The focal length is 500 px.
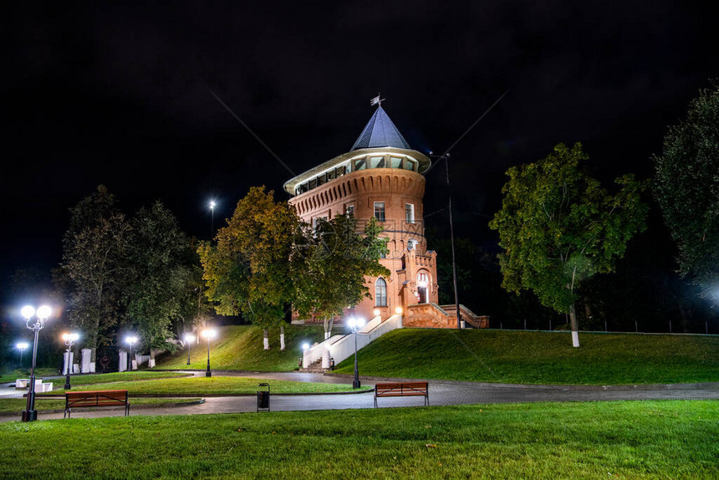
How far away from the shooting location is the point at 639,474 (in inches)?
250

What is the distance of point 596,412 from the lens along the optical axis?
11.8 meters

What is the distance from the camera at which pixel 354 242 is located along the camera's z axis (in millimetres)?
40531

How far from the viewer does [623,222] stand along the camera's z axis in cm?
2919

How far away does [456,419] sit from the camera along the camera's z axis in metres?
11.1

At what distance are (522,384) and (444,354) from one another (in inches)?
338

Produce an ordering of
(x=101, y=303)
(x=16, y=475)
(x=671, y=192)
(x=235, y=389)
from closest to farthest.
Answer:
(x=16, y=475) → (x=235, y=389) → (x=671, y=192) → (x=101, y=303)

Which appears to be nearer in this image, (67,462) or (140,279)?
(67,462)

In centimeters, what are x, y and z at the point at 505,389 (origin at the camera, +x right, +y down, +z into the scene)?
(664, 680, 2256)

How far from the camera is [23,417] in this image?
510 inches

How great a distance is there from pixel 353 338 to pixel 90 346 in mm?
24478

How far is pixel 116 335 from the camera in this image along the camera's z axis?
48750 mm

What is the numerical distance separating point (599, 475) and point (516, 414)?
221 inches

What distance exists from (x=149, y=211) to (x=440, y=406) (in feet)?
147

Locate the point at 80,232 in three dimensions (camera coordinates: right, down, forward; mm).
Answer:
(-26274, -670, 46688)

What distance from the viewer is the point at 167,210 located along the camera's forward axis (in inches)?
2032

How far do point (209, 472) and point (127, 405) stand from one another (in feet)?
27.7

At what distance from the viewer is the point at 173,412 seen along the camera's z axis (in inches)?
611

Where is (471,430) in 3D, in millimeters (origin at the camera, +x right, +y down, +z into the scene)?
(2140, 3647, 9500)

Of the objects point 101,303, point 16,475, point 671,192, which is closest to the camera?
point 16,475

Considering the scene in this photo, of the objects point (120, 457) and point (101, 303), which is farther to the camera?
point (101, 303)

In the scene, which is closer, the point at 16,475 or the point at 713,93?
the point at 16,475

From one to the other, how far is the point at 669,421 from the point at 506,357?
19252mm
